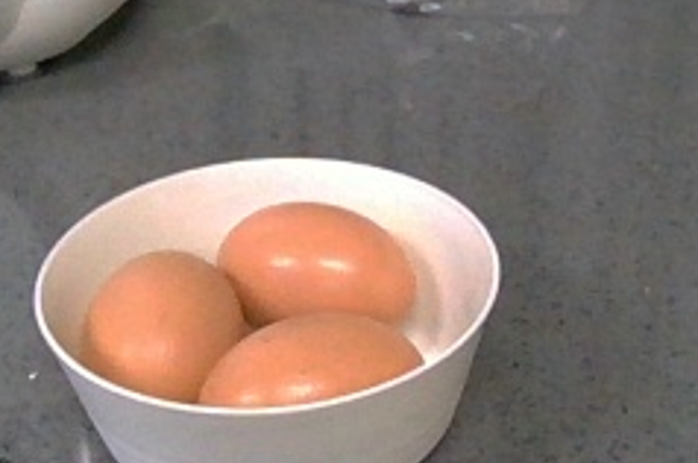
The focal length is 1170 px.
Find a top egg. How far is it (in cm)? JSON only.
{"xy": [297, 259], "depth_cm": 31.5}
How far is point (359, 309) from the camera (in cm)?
31.2
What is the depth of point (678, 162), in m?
0.448
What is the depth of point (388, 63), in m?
0.534
